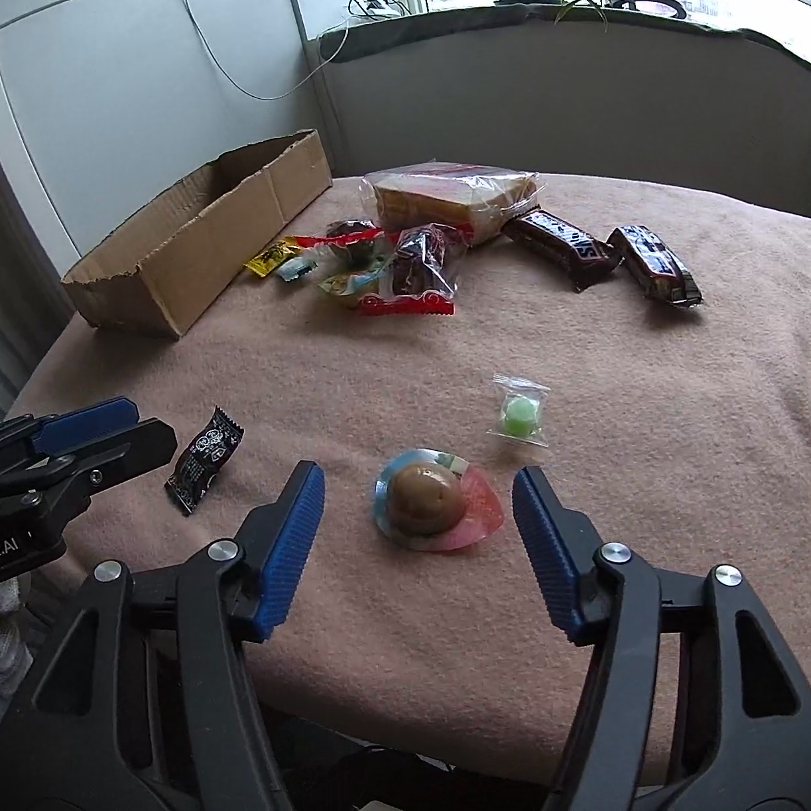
Hey, how wide's the round sweet seen at [424, 498]? Answer in centimetres. Answer: 2.8 cm
Tell me how far into the scene the round sweet seen at [424, 498] sits, measured from the camera. Answer in centimetres. Answer: 13.7 cm
